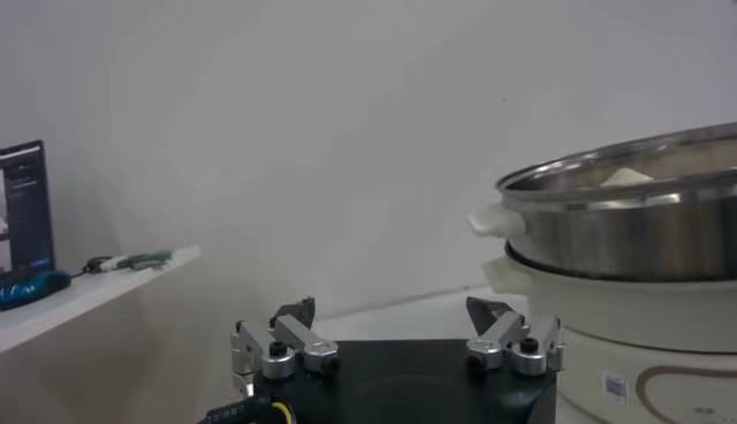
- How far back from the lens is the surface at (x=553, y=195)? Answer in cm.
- About 31 cm.
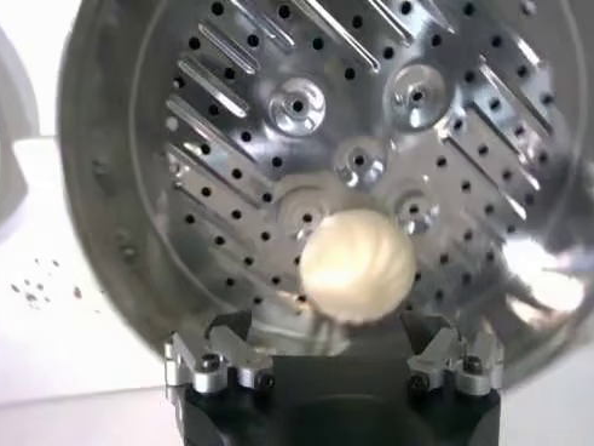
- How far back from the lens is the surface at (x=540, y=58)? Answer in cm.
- About 22 cm.
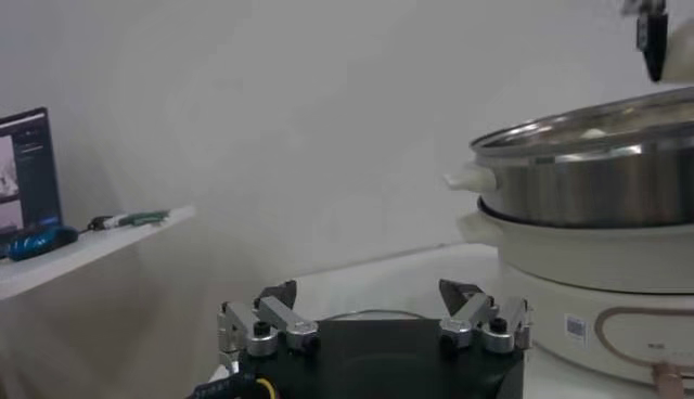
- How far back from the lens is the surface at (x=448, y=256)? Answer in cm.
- About 69 cm.
